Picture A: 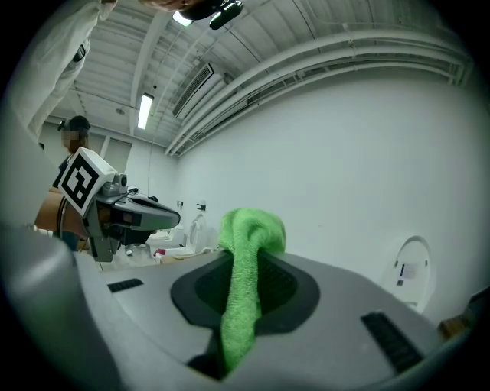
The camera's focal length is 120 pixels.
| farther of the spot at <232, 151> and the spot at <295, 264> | the spot at <232, 151> |
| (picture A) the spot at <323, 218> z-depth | 760 mm |
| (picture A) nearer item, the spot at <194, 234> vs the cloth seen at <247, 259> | the cloth seen at <247, 259> |
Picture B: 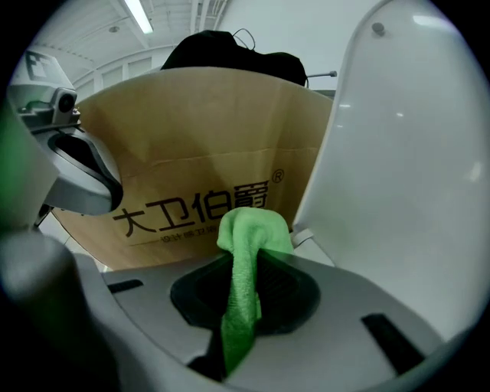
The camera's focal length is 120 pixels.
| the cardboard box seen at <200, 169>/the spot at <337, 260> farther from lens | the cardboard box seen at <200, 169> |
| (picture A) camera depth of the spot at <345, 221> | 652 mm |
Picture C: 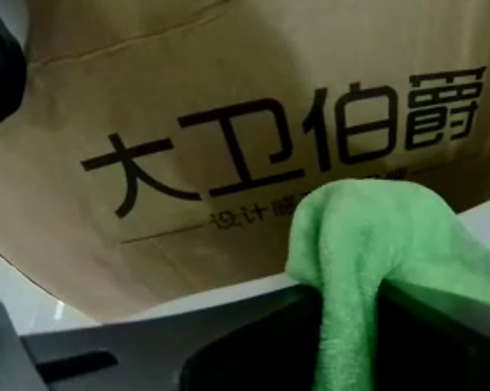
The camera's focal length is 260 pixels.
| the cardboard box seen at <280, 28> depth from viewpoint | 140 mm |
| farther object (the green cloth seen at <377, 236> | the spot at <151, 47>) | the spot at <151, 47> |
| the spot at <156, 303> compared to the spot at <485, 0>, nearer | the spot at <485, 0> |
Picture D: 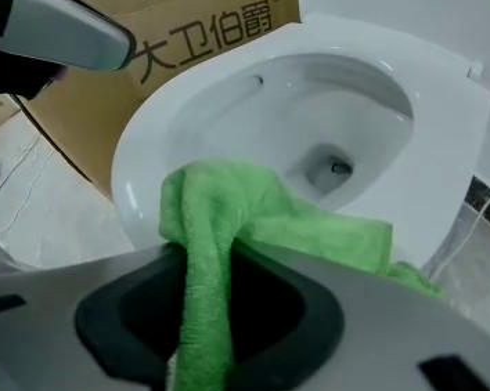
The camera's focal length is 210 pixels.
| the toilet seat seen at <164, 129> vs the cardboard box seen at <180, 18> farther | the cardboard box |
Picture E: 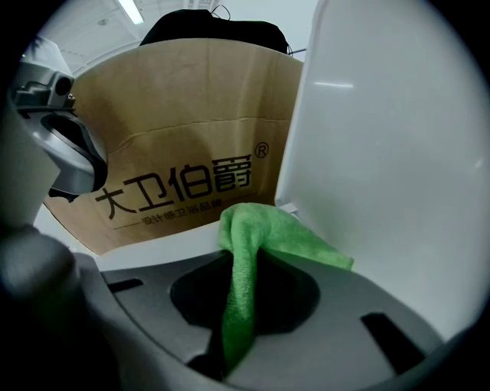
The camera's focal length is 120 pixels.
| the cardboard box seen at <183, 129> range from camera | 151 mm |
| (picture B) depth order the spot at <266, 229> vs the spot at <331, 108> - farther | the spot at <331, 108> |
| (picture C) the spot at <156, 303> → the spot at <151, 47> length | 320 mm |
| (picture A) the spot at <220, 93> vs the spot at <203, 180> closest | the spot at <220, 93> |
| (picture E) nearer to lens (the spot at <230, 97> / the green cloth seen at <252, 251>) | the green cloth seen at <252, 251> |
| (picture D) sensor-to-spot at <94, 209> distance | 663 mm |
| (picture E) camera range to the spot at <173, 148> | 162 mm |
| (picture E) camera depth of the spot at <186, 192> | 215 mm |
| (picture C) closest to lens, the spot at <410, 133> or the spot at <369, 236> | the spot at <369, 236> |
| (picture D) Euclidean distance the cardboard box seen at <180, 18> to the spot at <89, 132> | 295 mm |
